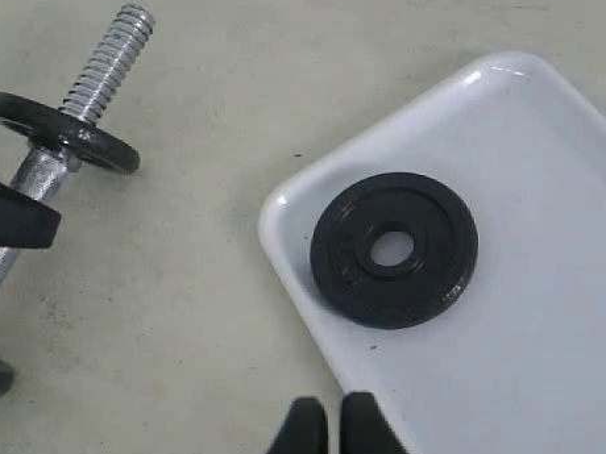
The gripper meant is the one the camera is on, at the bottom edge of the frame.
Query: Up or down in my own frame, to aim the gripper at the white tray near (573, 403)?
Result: down
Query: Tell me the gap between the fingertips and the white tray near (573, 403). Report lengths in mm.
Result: 224
